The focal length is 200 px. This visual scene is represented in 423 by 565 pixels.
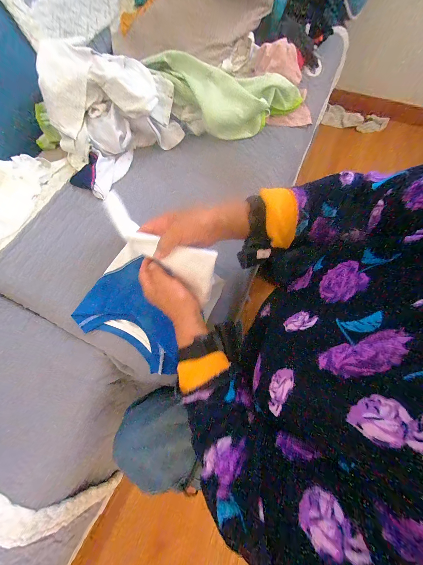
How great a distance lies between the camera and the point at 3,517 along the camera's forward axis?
0.319m

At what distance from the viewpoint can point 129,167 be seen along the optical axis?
1.759 feet

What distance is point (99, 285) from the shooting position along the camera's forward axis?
40.6 centimetres

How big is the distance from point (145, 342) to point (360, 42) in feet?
3.528

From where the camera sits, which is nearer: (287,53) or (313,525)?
(313,525)

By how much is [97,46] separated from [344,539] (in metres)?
1.138

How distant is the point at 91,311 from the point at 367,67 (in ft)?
4.018

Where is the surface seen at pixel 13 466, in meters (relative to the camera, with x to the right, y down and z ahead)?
(-0.342, 0.317, 0.350)

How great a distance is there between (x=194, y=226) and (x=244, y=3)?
74.5 centimetres

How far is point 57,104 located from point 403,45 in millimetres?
1102

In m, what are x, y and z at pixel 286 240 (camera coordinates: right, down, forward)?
(0.111, -0.063, 0.303)

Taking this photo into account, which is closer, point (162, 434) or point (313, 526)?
point (313, 526)

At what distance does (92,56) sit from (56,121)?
156 millimetres

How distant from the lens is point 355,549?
11.3cm

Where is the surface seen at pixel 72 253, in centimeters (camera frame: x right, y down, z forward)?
(-31.2, -6.5, 45.5)

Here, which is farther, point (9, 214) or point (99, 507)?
point (99, 507)

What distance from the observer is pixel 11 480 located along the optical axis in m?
0.342

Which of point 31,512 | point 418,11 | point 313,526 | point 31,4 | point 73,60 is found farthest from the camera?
point 418,11

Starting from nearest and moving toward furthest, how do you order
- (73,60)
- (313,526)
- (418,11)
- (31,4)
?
(313,526) → (73,60) → (31,4) → (418,11)

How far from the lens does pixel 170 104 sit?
51.1 centimetres

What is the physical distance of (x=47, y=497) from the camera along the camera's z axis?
36.7 centimetres

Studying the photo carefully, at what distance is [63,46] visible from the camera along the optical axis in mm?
417

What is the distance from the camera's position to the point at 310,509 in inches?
5.40
